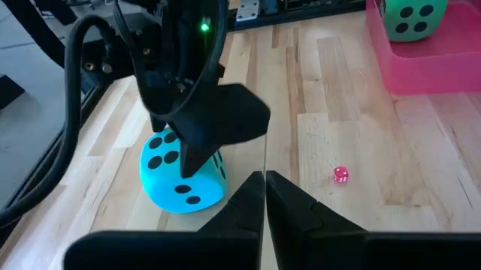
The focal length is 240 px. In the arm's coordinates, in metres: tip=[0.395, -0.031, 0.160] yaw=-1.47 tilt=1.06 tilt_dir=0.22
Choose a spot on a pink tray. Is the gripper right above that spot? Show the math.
Pink tray: pixel (428, 66)
Spot straight below the gripper: (291, 267)
Gap right in the picture ≈ 0.197 m
Gap up in the picture ≈ 0.202 m
Picture right, in the arm's axes = (cos(yaw), sin(yaw)) = (cos(-1.47), sin(-1.47)) = (0.101, -0.995)
Picture up, in the arm's axes = (-sin(yaw), cos(yaw)) = (0.995, 0.101)
Move = gap right × picture right + gap up × picture up = 0.197 × (0.101, -0.995) + 0.202 × (0.995, 0.101) = (0.221, -0.176) m
Target = tip + move = (0.395, -0.031) + (0.221, -0.176) = (0.616, -0.207) m
Length of the move = √(0.221² + (-0.176)²) = 0.283 m
Lined up (within 0.02 m)? 0.283 ≥ 0.02, so no
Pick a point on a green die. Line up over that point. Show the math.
Green die: pixel (411, 17)
Spot straight below the gripper: (291, 267)
Gap right in the picture ≈ 0.231 m
Gap up in the picture ≈ 0.329 m
Picture right, in the arm's axes = (cos(yaw), sin(yaw)) = (cos(-1.47), sin(-1.47)) = (0.101, -0.995)
Picture up, in the arm's axes = (-sin(yaw), cos(yaw)) = (0.995, 0.101)
Move = gap right × picture right + gap up × picture up = 0.231 × (0.101, -0.995) + 0.329 × (0.995, 0.101) = (0.351, -0.197) m
Target = tip + move = (0.395, -0.031) + (0.351, -0.197) = (0.746, -0.228) m
Length of the move = √(0.351² + (-0.197)²) = 0.403 m
Lined up before moving (within 0.02 m)? 0.403 ≥ 0.02, so no
